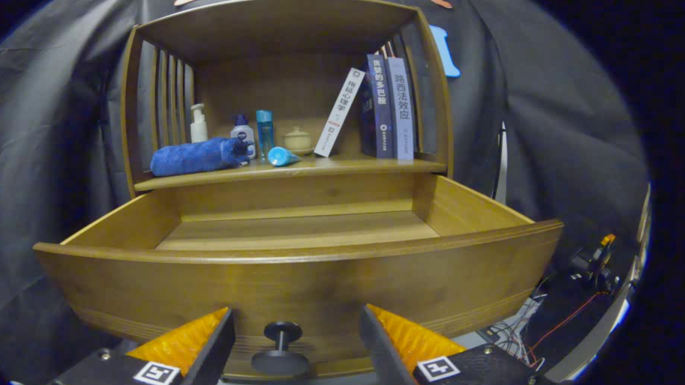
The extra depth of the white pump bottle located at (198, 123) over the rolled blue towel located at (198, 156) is 15.5 cm.
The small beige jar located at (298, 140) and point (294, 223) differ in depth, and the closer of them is point (294, 223).
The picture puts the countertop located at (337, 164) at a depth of 39.8 cm.
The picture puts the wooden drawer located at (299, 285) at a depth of 12.8 cm.
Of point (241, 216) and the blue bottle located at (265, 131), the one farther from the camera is the blue bottle located at (265, 131).
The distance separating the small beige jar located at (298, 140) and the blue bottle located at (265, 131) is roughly 8.8 cm.
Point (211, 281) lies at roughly 11.9 cm from the camera.
